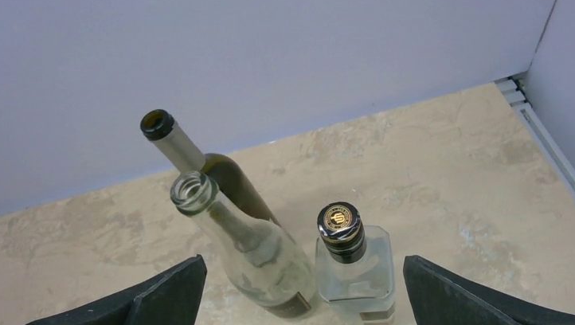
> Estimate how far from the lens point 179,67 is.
Point 179,67 sits 51.8 cm from the camera.
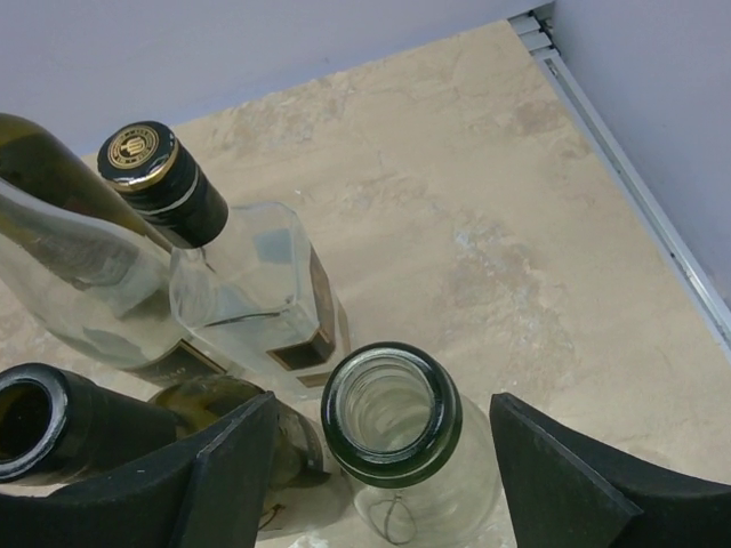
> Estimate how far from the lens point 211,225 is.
Point 211,225 sits 20.4 cm from the camera.
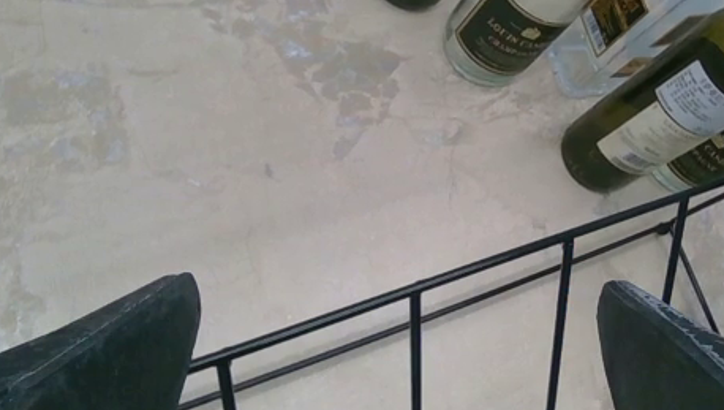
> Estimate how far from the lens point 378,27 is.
Point 378,27 sits 58.8 cm from the camera.
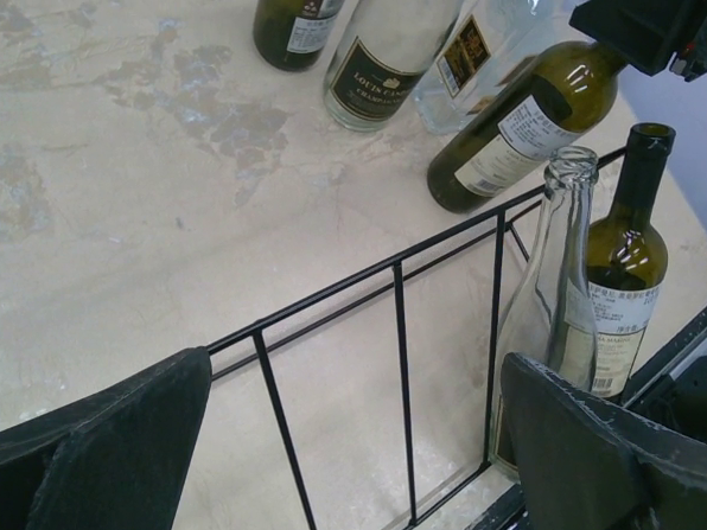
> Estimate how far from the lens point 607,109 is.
Point 607,109 sits 39.2 cm from the camera.
